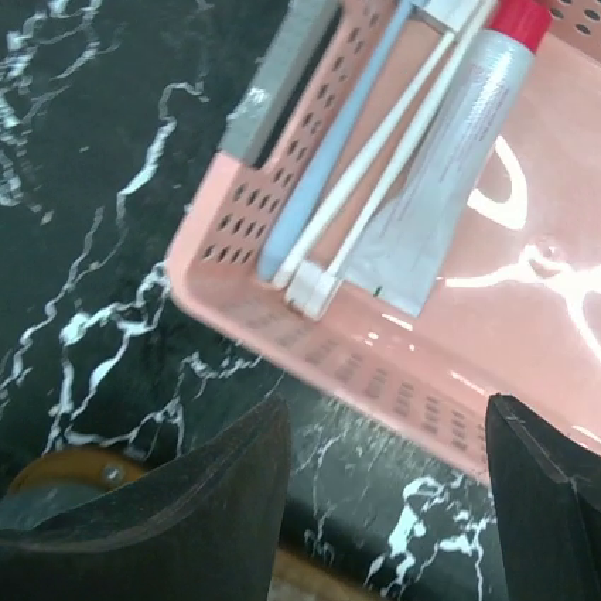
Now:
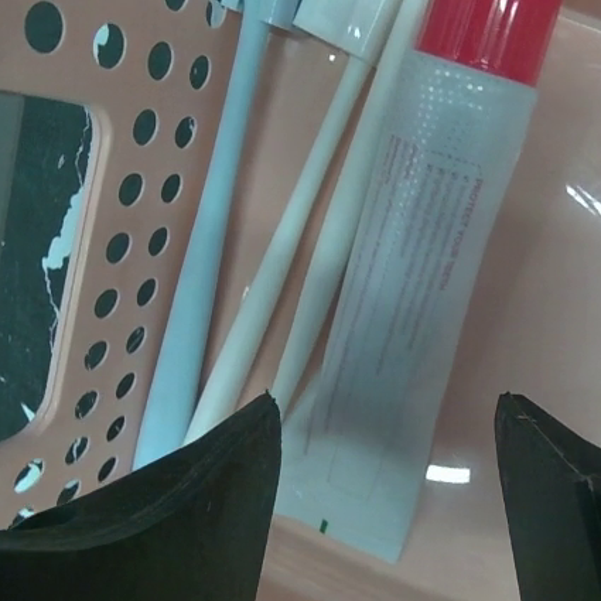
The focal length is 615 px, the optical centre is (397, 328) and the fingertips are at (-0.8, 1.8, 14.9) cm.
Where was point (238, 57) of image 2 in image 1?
[394, 19]
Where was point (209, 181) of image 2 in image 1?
[362, 77]
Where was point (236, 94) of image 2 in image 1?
[387, 37]
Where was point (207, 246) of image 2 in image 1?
[350, 113]
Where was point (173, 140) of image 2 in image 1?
[354, 49]
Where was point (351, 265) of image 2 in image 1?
[435, 123]
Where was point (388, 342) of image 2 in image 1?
[449, 165]
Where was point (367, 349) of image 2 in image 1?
[437, 169]
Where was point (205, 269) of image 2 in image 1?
[345, 125]
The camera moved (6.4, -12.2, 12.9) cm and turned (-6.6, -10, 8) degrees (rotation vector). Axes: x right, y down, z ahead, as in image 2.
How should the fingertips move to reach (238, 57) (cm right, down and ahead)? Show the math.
Match in image 1: (394, 19)
Lens distortion: small
With the camera's turn undone = (394, 19) rotated by (6.6, 10, -8) degrees = (454, -83)
Shift in x = 454 − 238 = 216 px
Pixels from centre = 454 − 397 = 57 px
Depth = (focal length × move right − pixels from centre × move ahead) / shift = (615 × 6.4 − 57 × 12.9) / 216 = (3936 − 735.3) / 216 = 3200.7 / 216 = 14.8 cm
Right of the camera = (x − centre x) × depth / focal length = (238 − 397) × 14.8 / 615 = -3.8 cm
Down from the camera = (y − centre y) × depth / focal length = (57 − 328) × 14.8 / 615 = -6.5 cm
From the fingertips = (right, down, depth) − fingertips = (-3.8, -6.5, 14.8) − (-0.8, 1.8, 14.9) = (-3.0, -8.3, -0.1) cm
Between the fingers? no
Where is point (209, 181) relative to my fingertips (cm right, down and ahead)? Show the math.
Match in image 1: (362, 77)
Lens distortion: small
With the camera's turn undone = (362, 77) rotated by (6.6, 10, -8) degrees = (429, -10)
Shift in x = 429 − 209 = 220 px
Pixels from centre = 429 − 397 = 32 px
Depth = (focal length × move right − pixels from centre × move ahead) / shift = (615 × 6.4 − 32 × 12.9) / 220 = (3936 − 412.8) / 220 = 3523.2 / 220 = 16.0 cm
Right of the camera = (x − centre x) × depth / focal length = (209 − 397) × 16.0 / 615 = -4.9 cm
Down from the camera = (y − centre y) × depth / focal length = (181 − 328) × 16.0 / 615 = -3.8 cm
From the fingertips = (right, down, depth) − fingertips = (-4.9, -3.8, 16.0) − (-0.8, 1.8, 14.9) = (-4.1, -5.6, 1.1) cm
Between the fingers? no
